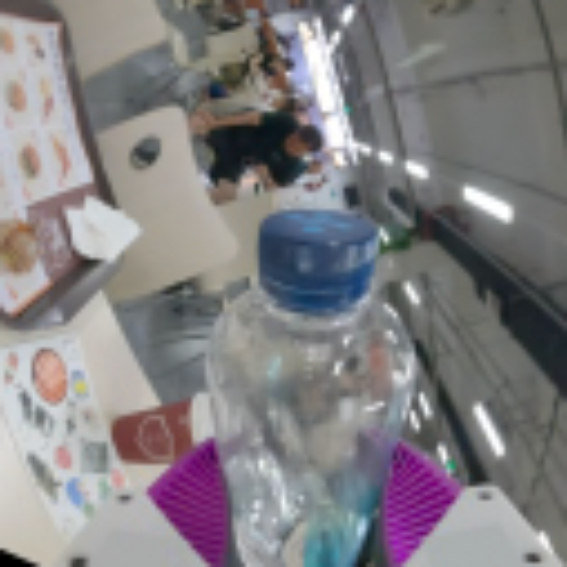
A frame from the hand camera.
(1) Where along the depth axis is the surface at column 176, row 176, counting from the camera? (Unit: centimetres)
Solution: 66.2 cm
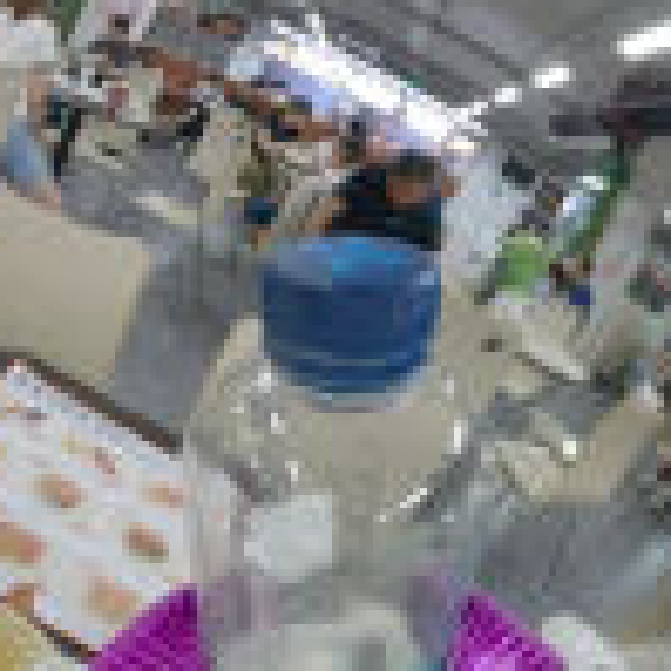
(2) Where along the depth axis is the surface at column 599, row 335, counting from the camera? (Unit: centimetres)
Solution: 633.3 cm
